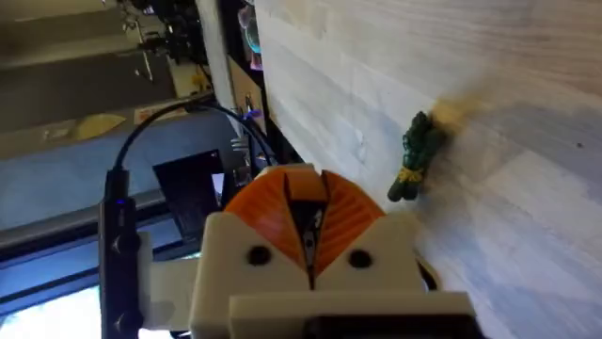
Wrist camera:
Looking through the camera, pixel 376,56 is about 366 millimeters away.
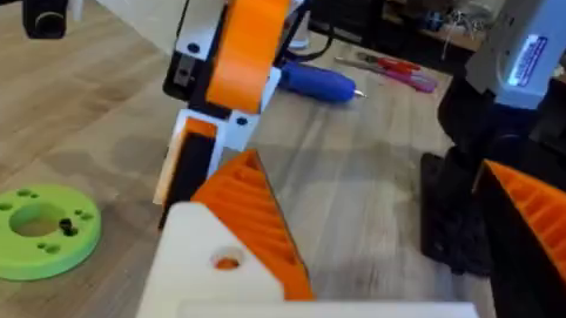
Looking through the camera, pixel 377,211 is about 466 millimeters away.
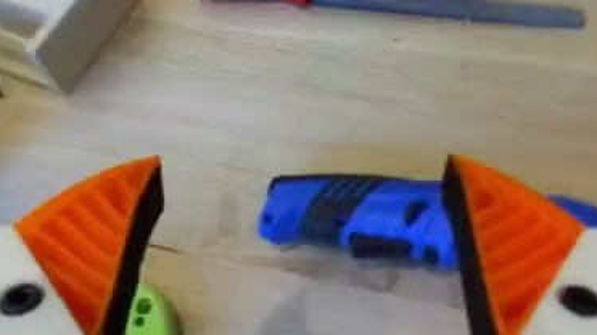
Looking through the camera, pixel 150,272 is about 375 millimeters away.
